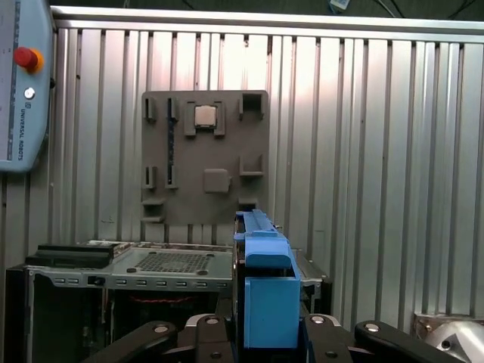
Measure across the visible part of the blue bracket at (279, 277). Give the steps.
Real span ~ 2.1 cm
Edge pixels: (245, 281), (298, 276)
Span in pixels = sqrt((298 - 245)**2 + (281 - 276)**2) = 53 px
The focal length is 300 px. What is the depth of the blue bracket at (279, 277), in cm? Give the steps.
Distance from the camera = focal length * real span / span in pixels = 300 * 2.1 / 53 = 11.9 cm
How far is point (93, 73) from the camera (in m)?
0.500
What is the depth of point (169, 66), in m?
0.500
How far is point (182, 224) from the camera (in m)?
0.496
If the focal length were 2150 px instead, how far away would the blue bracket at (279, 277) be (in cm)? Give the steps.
Distance from the camera = focal length * real span / span in pixels = 2150 * 2.1 / 53 = 85.2 cm
